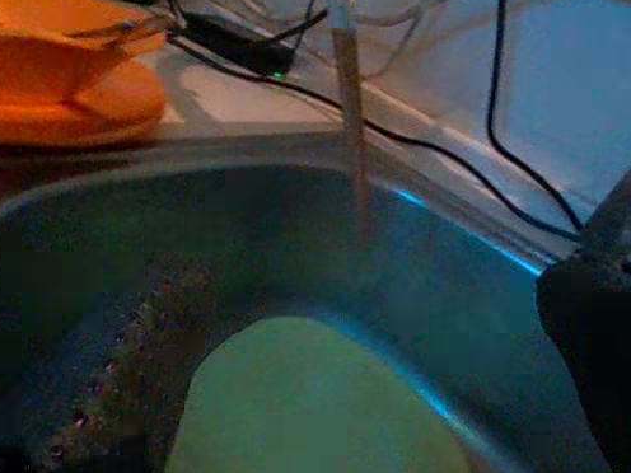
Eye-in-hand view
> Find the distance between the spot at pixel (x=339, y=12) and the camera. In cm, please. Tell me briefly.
The range from the camera to the spot at pixel (x=339, y=12) is 19.9 centimetres.
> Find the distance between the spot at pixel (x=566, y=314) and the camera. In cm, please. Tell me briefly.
The range from the camera to the spot at pixel (x=566, y=314) is 8.8 centimetres.
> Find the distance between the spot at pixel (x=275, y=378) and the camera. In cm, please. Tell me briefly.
The range from the camera to the spot at pixel (x=275, y=378) is 40.5 centimetres.
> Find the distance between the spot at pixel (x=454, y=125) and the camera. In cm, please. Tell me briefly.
The range from the camera to the spot at pixel (x=454, y=125) is 49.1 centimetres.
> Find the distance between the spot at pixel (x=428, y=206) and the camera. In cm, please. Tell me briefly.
The range from the camera to the spot at pixel (x=428, y=206) is 41.4 centimetres.
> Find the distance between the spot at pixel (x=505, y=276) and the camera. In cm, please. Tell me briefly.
The range from the camera to the spot at pixel (x=505, y=276) is 38.4 centimetres.
